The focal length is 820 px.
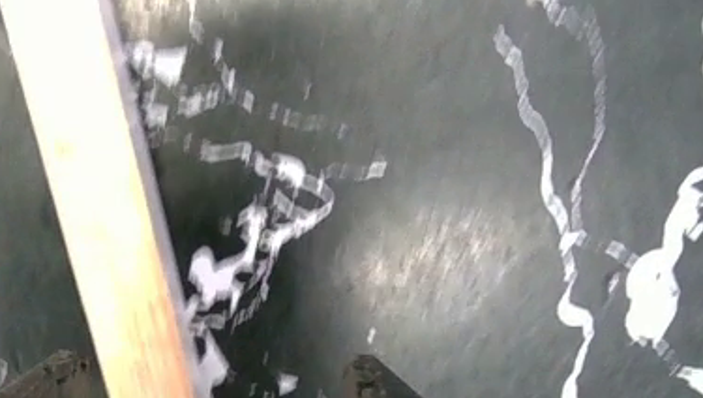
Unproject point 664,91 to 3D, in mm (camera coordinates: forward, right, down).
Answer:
(184, 65, -22)

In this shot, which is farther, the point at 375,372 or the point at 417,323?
the point at 417,323

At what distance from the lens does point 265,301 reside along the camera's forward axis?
7.07 inches

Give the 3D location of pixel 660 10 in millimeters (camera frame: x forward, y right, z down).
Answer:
(181, 63, -38)

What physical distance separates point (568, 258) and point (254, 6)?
0.088m

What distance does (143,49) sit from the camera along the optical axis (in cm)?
16.6

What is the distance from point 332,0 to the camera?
170 millimetres

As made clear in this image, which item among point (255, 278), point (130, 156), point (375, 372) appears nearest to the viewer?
point (375, 372)

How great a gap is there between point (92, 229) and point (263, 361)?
50 mm

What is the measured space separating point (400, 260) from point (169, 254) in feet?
0.167

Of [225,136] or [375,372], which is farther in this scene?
[225,136]

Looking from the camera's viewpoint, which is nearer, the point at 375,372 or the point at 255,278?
the point at 375,372

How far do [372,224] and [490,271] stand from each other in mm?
29

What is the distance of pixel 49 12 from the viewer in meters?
0.154

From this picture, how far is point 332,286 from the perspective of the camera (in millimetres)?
181

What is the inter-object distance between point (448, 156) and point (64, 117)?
8.1 cm

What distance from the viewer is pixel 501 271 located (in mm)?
186

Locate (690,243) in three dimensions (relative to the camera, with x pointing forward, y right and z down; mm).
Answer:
(192, 75, 10)

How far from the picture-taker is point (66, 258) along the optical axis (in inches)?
6.74

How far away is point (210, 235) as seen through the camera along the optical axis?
0.175m

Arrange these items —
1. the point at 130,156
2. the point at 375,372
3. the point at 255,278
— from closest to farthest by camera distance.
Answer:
the point at 375,372 → the point at 130,156 → the point at 255,278

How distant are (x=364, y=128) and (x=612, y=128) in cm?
5.3

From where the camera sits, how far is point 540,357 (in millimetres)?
192
